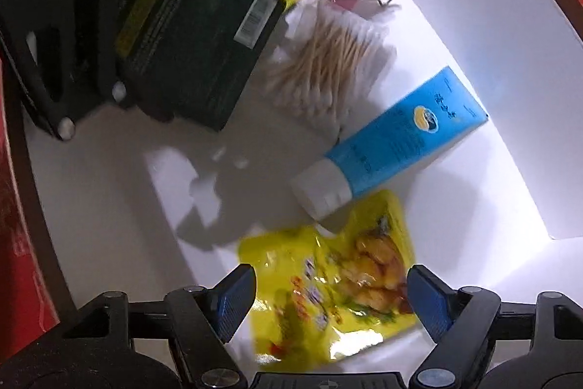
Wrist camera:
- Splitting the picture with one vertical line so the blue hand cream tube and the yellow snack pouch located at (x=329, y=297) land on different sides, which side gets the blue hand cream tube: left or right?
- right
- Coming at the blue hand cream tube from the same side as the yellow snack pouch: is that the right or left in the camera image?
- left
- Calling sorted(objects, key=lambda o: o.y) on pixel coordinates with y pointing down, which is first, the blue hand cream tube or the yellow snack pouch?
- the blue hand cream tube
